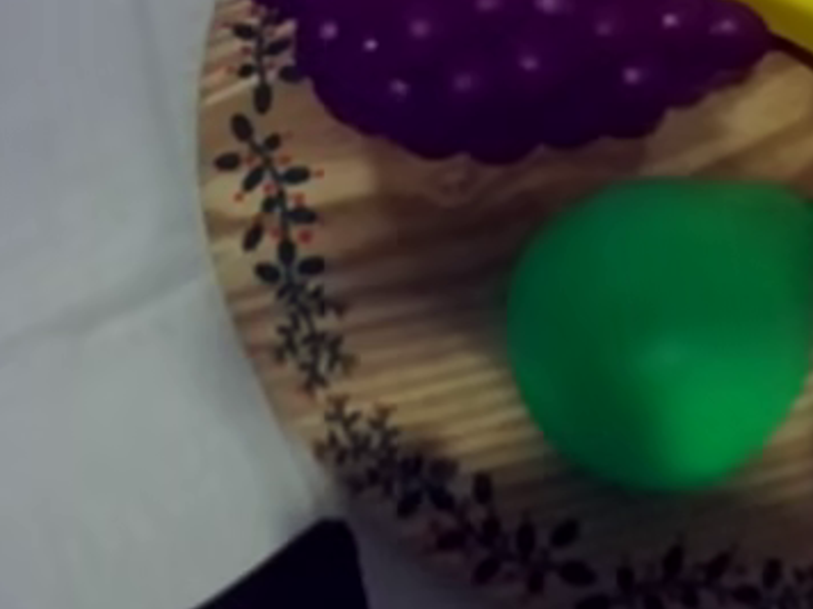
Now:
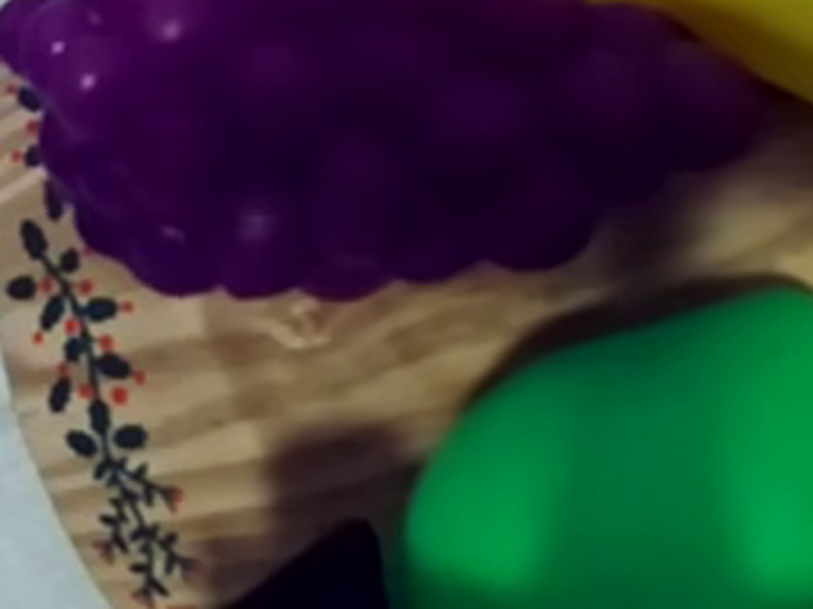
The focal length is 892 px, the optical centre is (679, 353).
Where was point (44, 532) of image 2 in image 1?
[210, 361]
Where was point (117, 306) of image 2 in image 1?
[311, 173]
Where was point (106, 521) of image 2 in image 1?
[281, 331]
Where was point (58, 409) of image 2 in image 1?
[250, 248]
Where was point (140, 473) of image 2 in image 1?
[316, 292]
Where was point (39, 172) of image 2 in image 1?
[252, 80]
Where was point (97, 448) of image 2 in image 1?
[281, 275]
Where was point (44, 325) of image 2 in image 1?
[245, 187]
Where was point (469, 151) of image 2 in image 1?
[601, 43]
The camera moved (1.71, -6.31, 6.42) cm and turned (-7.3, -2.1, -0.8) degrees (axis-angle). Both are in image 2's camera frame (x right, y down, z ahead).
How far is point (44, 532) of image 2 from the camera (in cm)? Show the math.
Same point in image 1: (210, 361)
Lens distortion: too large to triangulate
Depth ≈ 14.6 cm
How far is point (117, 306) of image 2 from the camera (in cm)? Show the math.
Same point in image 1: (311, 173)
Lens distortion: too large to triangulate
Depth ≈ 13.6 cm
